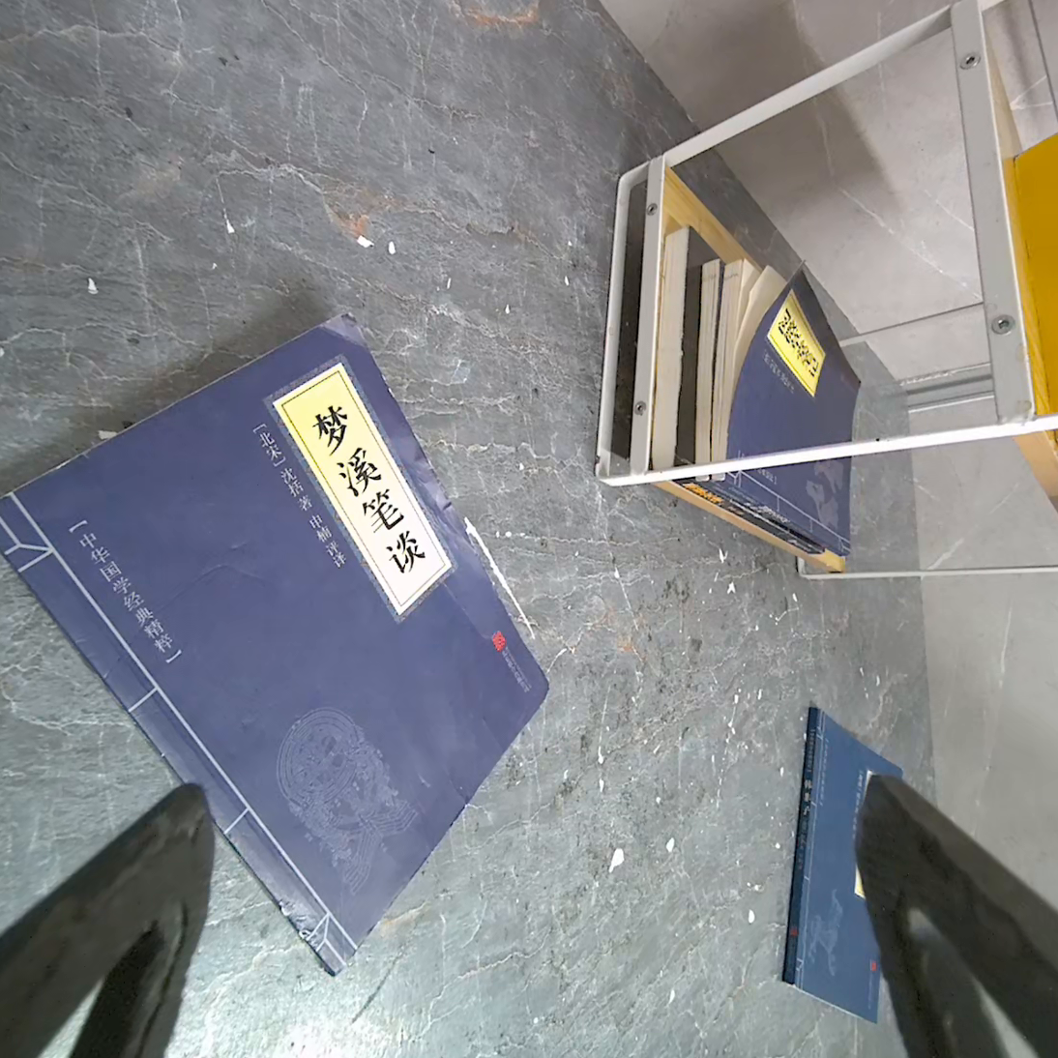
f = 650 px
Suppose the photo fades out column by column, beginning on the left. Is the navy book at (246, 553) gone before the middle of the picture? Answer: yes
Does the right side of the frame lie nearer to the navy book than the left side does? Answer: no
